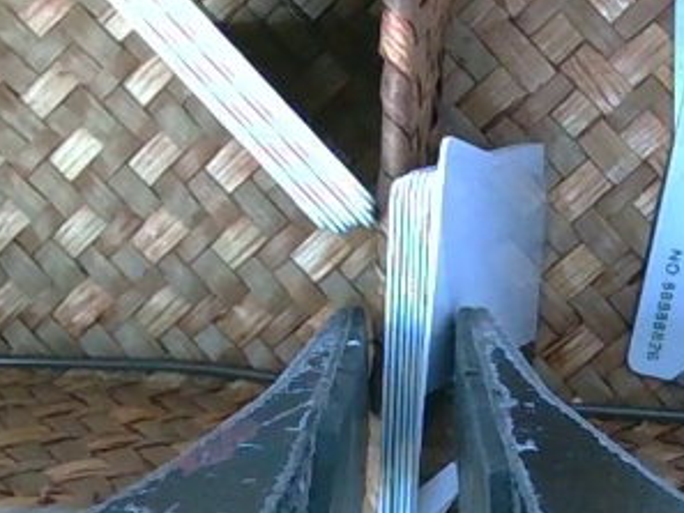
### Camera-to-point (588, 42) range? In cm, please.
About 20.8 cm.

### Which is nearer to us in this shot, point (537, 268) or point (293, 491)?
It's point (293, 491).

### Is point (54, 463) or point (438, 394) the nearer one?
That's point (438, 394).

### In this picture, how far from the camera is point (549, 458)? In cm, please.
Close to 8.9 cm.

